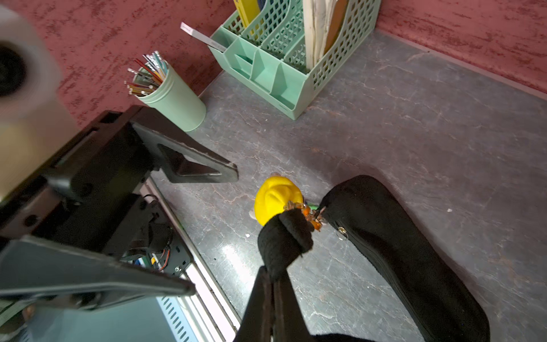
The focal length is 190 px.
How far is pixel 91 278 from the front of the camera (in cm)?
8.5

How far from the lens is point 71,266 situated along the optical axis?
0.085m

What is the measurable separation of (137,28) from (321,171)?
540mm

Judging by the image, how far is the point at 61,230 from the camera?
0.366 ft

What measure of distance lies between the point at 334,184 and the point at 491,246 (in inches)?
10.65

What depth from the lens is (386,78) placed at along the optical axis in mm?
469

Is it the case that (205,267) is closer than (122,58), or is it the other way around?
(205,267)

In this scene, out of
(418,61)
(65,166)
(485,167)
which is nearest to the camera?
(65,166)

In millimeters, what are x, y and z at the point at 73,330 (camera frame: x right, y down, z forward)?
(-485, 378, 475)

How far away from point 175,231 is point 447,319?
54.6 centimetres

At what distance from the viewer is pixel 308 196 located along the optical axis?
16.97 inches

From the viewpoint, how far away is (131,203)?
0.147 meters

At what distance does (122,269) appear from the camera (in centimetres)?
9.0

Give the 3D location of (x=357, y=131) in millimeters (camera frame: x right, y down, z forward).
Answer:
(203, -77, 447)

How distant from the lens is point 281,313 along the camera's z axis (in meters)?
0.065

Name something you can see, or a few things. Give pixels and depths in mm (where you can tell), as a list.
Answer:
- yellow charm (275, 194)
- bag (399, 252): 338 mm
- strap (283, 240): 90 mm

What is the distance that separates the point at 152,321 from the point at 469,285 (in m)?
0.622

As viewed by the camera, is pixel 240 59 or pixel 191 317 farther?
pixel 240 59
